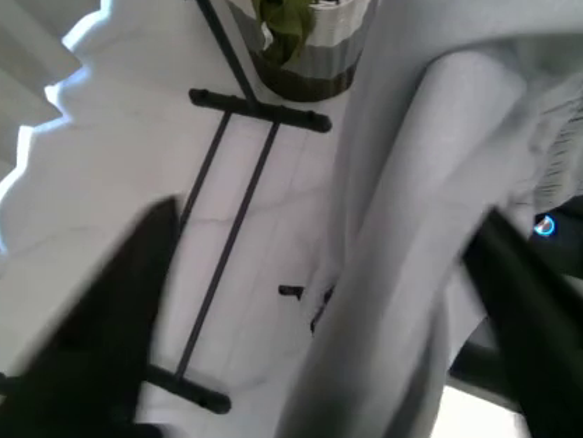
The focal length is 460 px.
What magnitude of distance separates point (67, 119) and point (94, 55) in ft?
0.746

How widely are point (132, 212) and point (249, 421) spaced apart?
0.613 m

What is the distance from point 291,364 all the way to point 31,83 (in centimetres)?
104.4

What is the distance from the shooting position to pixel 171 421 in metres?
1.037

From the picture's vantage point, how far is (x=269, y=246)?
1.119 metres

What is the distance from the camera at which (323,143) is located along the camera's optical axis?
46.17 inches

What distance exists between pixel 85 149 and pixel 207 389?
30.22 inches

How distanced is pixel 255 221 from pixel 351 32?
49.8cm

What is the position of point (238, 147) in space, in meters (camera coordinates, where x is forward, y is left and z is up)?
(1.213, 0.141, 0.190)

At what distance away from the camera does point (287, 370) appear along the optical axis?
1.026 metres

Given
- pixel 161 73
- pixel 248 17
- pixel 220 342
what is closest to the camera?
pixel 248 17

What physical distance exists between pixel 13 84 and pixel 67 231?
16.32 inches

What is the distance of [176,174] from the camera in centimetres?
122.4

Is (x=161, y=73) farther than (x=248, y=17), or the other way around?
(x=161, y=73)

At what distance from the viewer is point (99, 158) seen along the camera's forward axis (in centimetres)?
128.4

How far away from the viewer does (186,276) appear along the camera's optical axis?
1131mm

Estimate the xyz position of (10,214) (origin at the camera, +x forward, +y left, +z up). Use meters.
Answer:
(1.276, 0.808, 0.012)

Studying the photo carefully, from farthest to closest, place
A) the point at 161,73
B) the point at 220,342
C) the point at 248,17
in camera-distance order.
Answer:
the point at 161,73 > the point at 220,342 > the point at 248,17

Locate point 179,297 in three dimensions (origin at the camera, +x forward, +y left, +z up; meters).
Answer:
(1.117, 0.276, -0.195)

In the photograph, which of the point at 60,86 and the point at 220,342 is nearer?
the point at 220,342

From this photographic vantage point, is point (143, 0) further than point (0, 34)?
Yes

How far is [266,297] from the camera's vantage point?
108.5 centimetres

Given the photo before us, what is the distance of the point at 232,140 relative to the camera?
122.0cm
